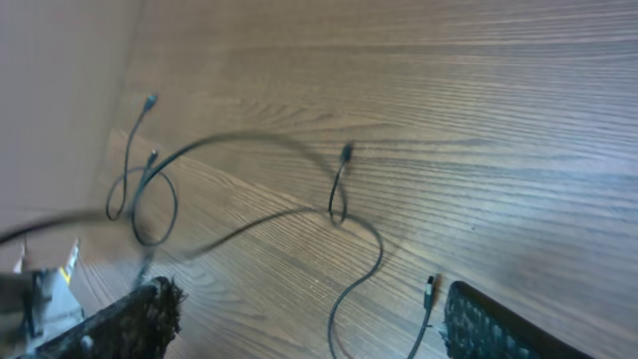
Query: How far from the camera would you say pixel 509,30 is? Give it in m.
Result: Somewhere near 0.309 m.
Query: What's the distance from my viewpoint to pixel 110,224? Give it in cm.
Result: It's roughly 73.3 cm from the lens.
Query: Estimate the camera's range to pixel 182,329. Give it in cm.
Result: Roughly 52.7 cm.
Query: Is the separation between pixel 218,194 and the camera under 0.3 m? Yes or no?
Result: No.
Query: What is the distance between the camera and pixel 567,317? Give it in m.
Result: Roughly 0.254 m from the viewpoint.
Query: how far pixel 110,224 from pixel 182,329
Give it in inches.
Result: Around 14.0 in, point to point.
